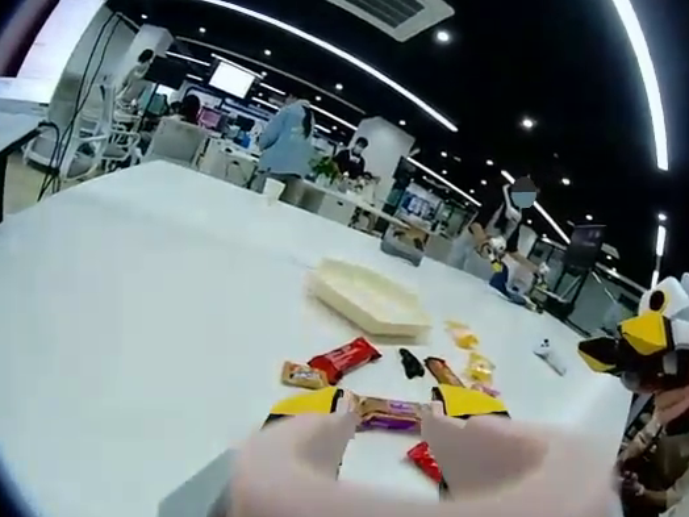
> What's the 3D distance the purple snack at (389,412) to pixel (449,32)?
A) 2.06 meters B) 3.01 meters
B) 3.01 meters
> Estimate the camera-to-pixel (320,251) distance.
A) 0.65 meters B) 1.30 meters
A) 0.65 meters
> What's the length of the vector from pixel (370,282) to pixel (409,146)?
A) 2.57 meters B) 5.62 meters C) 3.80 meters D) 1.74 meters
B) 5.62 meters
